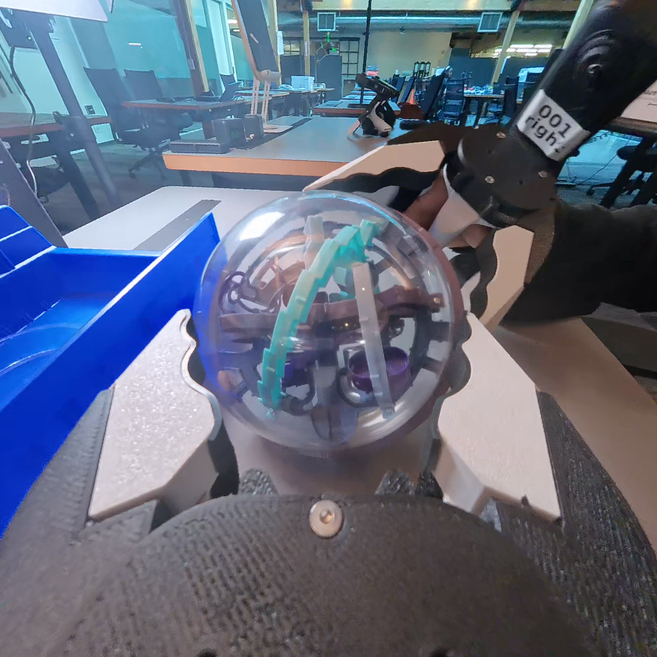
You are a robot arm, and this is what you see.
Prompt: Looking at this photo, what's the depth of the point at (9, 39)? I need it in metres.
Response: 3.376

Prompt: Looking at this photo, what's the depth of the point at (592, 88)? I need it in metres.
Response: 0.146

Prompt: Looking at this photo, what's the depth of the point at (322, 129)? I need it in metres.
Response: 1.110

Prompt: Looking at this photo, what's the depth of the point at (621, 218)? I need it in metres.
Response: 0.284

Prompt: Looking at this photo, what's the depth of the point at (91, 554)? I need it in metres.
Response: 0.049

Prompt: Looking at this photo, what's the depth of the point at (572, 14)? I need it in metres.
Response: 4.974

